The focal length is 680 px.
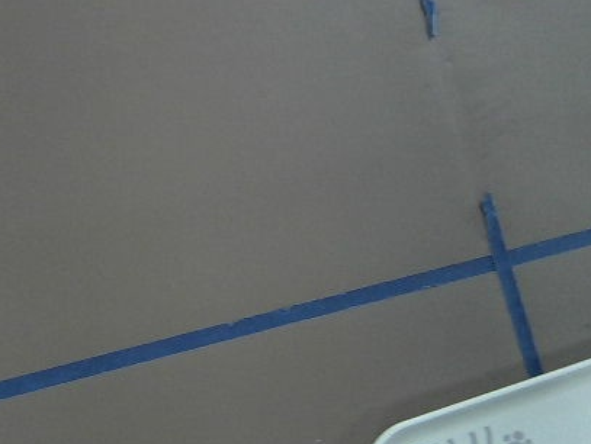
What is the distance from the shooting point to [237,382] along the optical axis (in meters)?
0.368

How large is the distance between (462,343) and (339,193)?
0.364ft

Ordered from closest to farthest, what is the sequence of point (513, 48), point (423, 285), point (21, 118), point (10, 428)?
point (10, 428)
point (21, 118)
point (423, 285)
point (513, 48)

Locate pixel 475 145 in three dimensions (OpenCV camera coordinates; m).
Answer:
(0.108, -0.046, 0.419)

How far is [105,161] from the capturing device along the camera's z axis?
374 mm

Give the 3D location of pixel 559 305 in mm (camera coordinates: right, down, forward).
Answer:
(155, 49, 412)

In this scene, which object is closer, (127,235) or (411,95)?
(127,235)

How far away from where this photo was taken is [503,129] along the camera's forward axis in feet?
1.393

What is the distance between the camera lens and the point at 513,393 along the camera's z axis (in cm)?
39.4

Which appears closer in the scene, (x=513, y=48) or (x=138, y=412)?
(x=138, y=412)

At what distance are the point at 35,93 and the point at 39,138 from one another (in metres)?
0.027

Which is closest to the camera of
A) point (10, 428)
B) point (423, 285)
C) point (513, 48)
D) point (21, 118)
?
point (10, 428)

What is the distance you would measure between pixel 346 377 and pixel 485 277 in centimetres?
10.2

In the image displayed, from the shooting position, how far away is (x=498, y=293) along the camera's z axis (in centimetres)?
40.6

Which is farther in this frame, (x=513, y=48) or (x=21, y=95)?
(x=513, y=48)

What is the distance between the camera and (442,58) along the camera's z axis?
1.393 feet

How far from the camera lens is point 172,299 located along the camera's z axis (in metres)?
0.369

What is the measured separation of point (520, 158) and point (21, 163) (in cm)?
29.4

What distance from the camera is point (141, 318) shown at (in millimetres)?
364

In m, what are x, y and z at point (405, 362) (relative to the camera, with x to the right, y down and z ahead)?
(0.062, 0.079, 0.388)

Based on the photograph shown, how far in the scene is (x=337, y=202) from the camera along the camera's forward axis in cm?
39.6

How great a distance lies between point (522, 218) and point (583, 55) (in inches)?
4.53

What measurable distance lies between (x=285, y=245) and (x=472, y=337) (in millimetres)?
120
